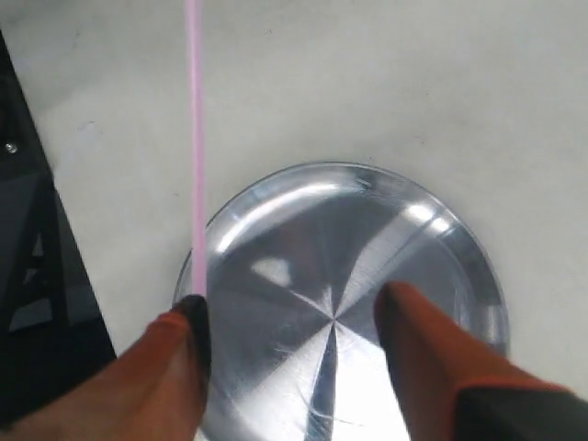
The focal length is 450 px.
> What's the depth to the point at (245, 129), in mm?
425 mm
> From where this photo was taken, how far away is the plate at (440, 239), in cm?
37.4 cm
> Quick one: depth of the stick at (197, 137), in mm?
427 mm
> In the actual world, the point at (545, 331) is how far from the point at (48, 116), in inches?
18.9 in
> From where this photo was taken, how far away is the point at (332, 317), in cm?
37.2 cm
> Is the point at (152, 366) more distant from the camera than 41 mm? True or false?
true
